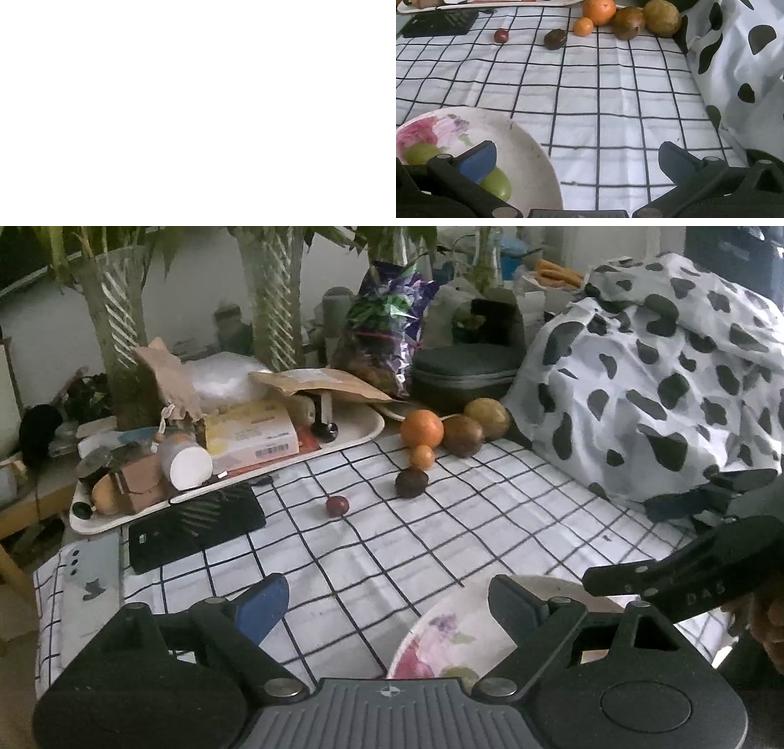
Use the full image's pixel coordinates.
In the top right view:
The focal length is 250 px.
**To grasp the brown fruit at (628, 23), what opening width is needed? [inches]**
Approximately 2.0 inches

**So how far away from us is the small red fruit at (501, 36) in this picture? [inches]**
Approximately 13.6 inches

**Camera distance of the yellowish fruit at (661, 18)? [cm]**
Approximately 34.4 centimetres

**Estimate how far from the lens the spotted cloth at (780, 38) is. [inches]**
Approximately 9.7 inches

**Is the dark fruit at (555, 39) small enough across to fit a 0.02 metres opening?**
No

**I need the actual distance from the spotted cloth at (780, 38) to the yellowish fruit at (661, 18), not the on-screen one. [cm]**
Approximately 17.9 centimetres

